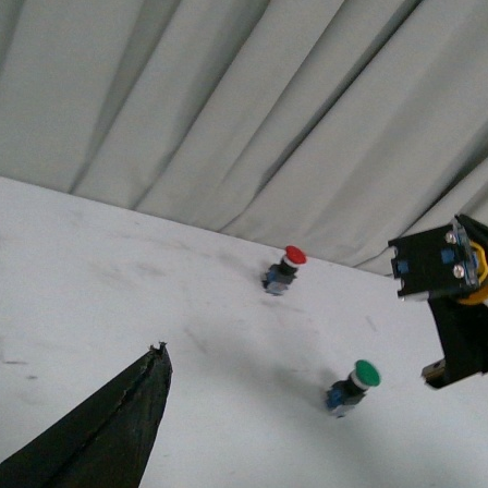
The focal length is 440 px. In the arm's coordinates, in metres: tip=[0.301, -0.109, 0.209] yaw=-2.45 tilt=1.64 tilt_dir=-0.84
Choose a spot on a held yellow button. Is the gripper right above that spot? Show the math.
Held yellow button: at (464, 270)
Where the gripper would land: below the image
Error right in the image ≈ 0.070 m
Error up in the image ≈ 0.094 m
Image right, in the arm's axes = (cos(yaw), sin(yaw)) = (cos(-2.45), sin(-2.45)) = (-0.770, -0.638)
Image up, in the arm's axes = (-sin(yaw), cos(yaw)) = (0.638, -0.770)
Move = error right · image right + error up · image up = 0.070 · (-0.770, -0.638) + 0.094 · (0.638, -0.770) = (0.006, -0.117) m
Goal = tip + move = (0.301, -0.109) + (0.006, -0.117) = (0.307, -0.226) m
Length of the move = √(0.006² + (-0.117)²) = 0.117 m
Lined up (within 0.02 m)? 0.117 ≥ 0.02, so no
